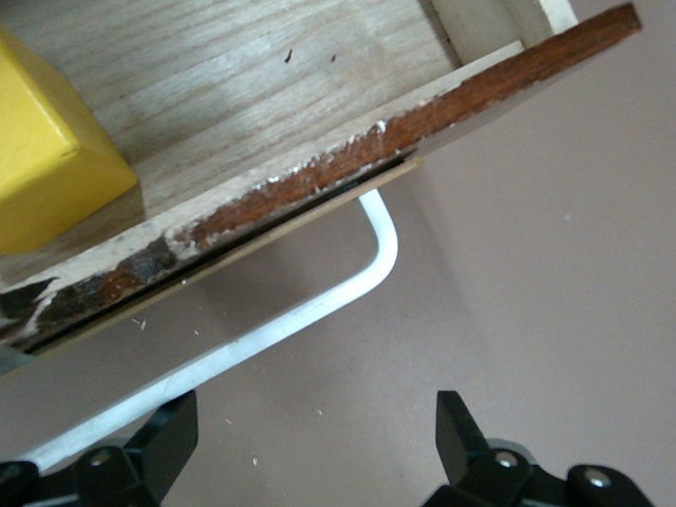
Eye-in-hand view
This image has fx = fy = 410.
> How far away does the spot at <338, 426> sit from the point where this was shot?
28.6 centimeters
> What distance is the spot at <552, 371> from the camera at?
31.0 centimeters
> is the camera less than 20 centimeters away from the spot at <111, 151>
Yes
> 40 centimeters — is the spot at <251, 489> closer than that to the camera?
Yes
> How far back from the lens is the spot at <445, 151>?
30.5 centimeters
